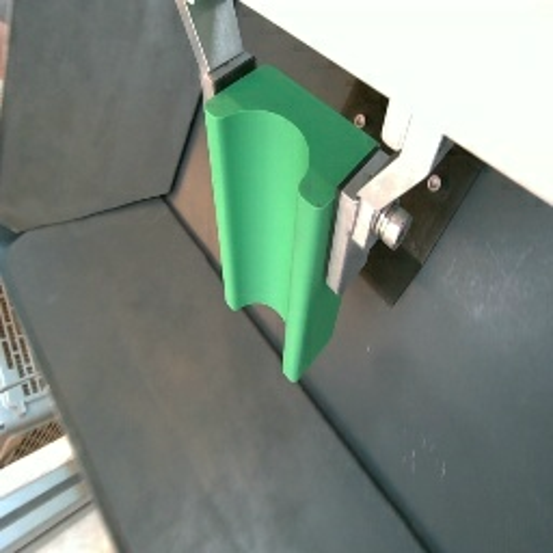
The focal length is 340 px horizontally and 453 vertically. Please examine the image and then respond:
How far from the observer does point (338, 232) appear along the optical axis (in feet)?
0.376

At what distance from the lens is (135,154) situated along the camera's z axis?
0.430 m

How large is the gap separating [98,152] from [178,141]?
4.07 inches

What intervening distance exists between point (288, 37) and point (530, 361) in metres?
0.304

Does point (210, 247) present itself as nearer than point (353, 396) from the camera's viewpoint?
No

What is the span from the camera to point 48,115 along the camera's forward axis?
1.333 feet

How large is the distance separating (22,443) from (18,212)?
0.829m

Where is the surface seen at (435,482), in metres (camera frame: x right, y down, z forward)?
(0.145, 0.137, 0.294)

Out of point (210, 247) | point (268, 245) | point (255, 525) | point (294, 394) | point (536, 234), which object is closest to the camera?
point (268, 245)

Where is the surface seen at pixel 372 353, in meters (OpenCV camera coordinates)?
(0.097, 0.054, 0.318)

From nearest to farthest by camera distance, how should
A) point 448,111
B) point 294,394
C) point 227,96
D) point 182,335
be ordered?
point 448,111 → point 227,96 → point 294,394 → point 182,335

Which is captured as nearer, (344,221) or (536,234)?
(344,221)

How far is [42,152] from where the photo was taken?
1.388 ft

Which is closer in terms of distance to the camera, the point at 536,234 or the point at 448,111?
the point at 448,111

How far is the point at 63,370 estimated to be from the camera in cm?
37.9

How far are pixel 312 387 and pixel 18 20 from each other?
1.437ft

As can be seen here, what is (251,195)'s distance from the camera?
154 mm

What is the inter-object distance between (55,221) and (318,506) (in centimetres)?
43.0

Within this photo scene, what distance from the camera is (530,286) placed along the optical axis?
0.246m

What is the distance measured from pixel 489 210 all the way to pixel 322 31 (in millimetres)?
238

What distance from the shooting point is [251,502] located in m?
0.318

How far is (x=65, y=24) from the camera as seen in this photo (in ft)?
1.217

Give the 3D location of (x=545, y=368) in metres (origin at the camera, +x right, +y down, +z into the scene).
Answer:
(0.202, 0.051, 0.245)
